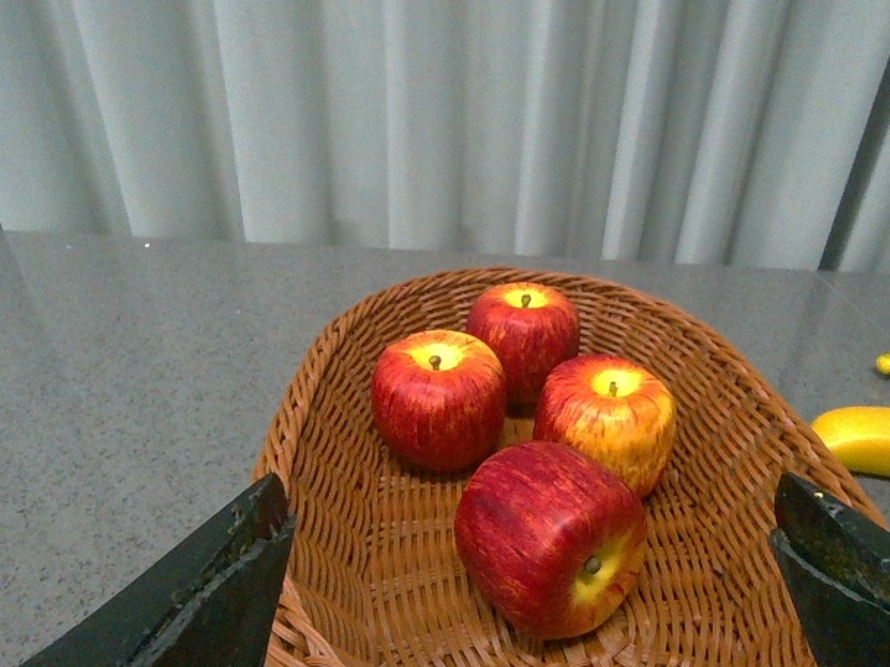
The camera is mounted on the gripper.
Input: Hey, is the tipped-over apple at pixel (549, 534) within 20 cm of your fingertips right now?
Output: Yes
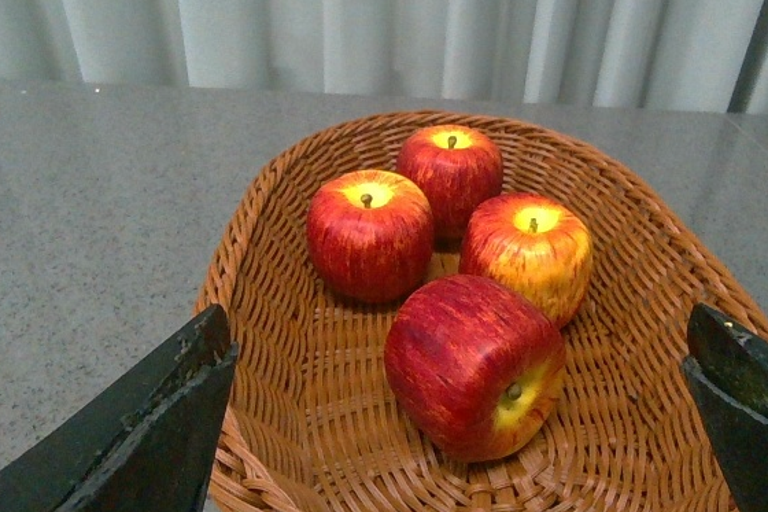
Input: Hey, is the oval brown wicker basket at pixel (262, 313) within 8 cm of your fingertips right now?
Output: No
